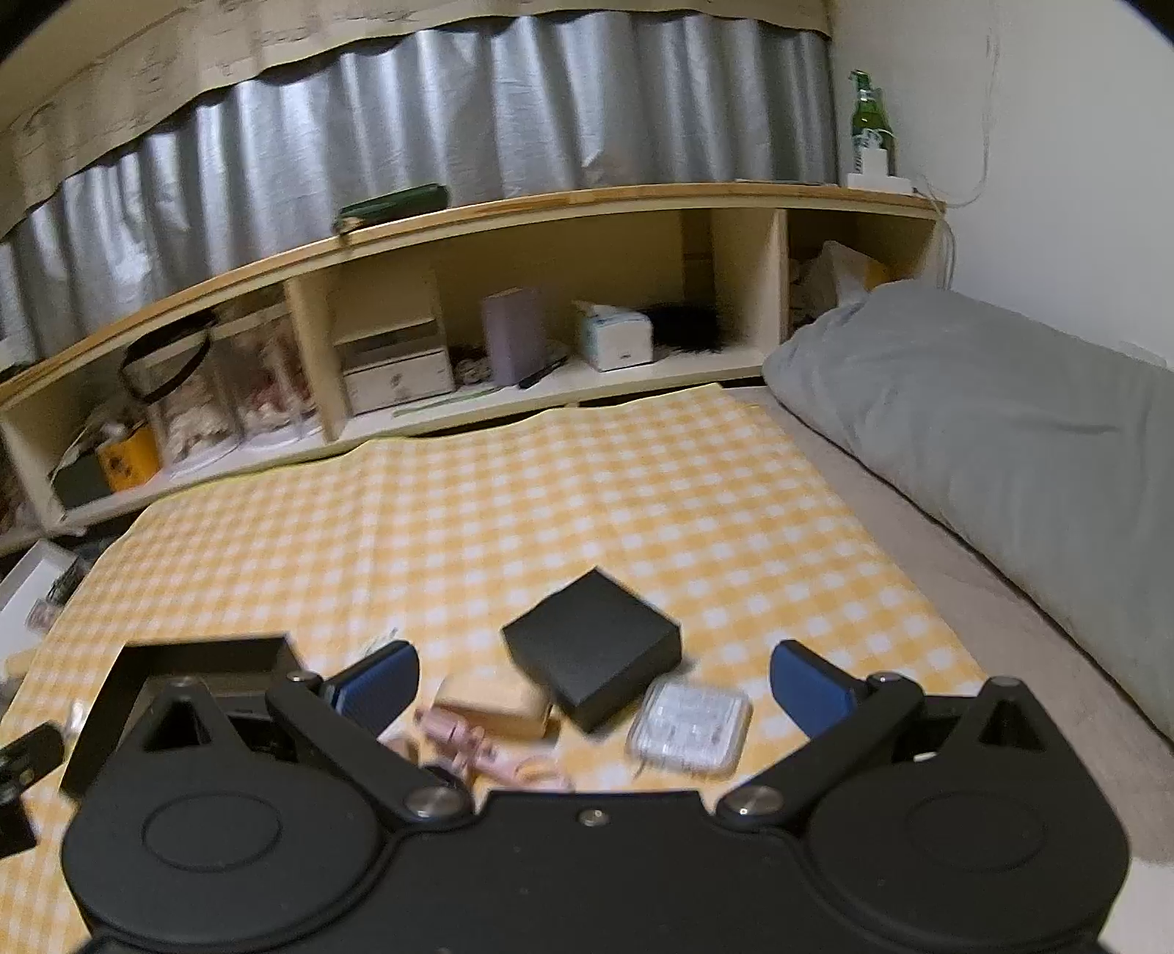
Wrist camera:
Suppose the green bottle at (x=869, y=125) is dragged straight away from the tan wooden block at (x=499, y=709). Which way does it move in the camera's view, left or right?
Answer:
right
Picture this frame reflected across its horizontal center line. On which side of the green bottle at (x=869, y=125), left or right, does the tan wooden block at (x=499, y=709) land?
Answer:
left
